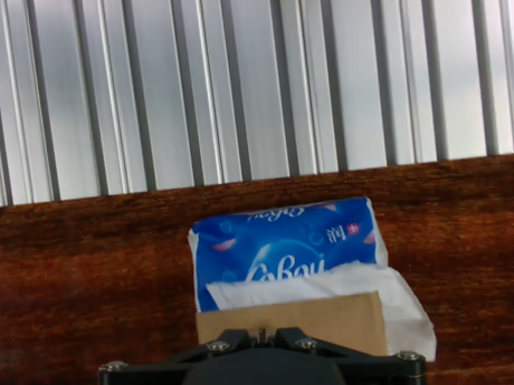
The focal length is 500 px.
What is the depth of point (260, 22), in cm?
40.9
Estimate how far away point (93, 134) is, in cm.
41.6
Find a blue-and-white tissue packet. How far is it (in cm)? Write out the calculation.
Pixel: (275, 244)
Edges: (195, 268), (375, 221)
Size in pixels = sqrt((375 - 195)**2 + (268 - 221)**2) = 186 px
True size ~ 13.9 cm
Depth = focal length * true size / size in pixels = 500 * 13.9 / 186 = 37.4 cm
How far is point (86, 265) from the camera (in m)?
0.42
